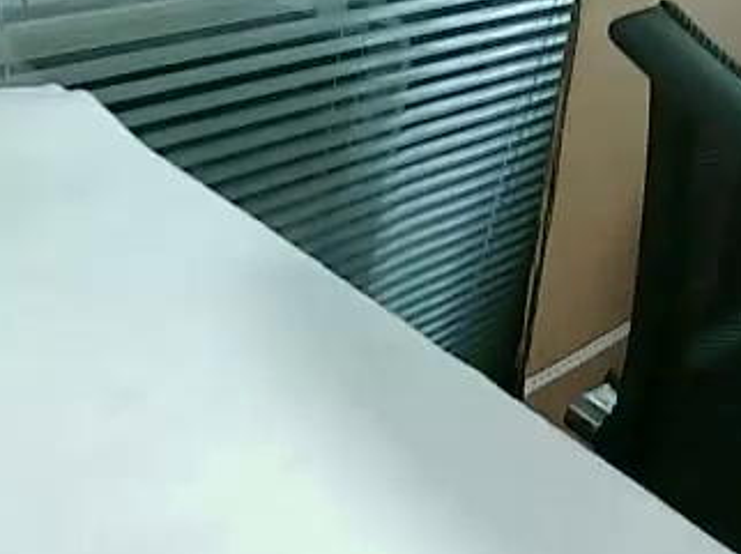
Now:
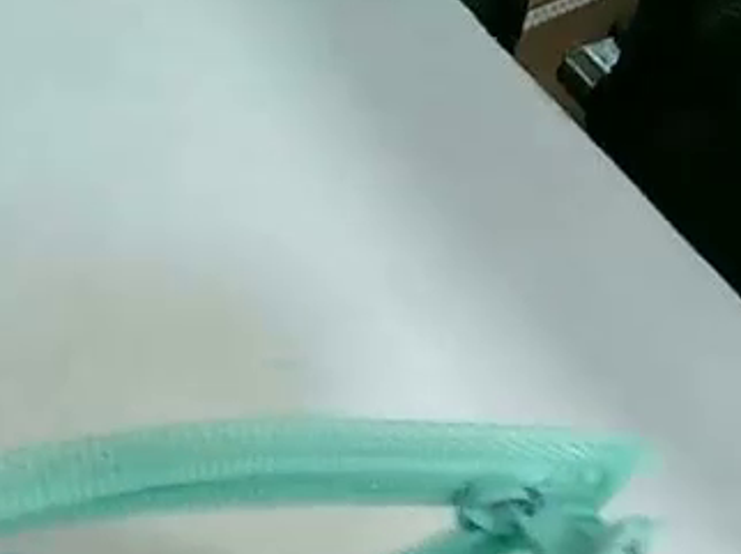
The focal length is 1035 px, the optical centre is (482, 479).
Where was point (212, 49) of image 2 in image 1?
[252, 434]
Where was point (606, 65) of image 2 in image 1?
[607, 406]
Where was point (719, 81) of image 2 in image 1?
[712, 407]
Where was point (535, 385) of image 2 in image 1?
out of view
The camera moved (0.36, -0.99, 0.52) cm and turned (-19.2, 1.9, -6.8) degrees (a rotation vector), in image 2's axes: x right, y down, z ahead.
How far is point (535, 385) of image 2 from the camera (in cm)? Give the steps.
Same point in image 1: out of view, so can't triangulate
Estimated depth: about 41.5 cm
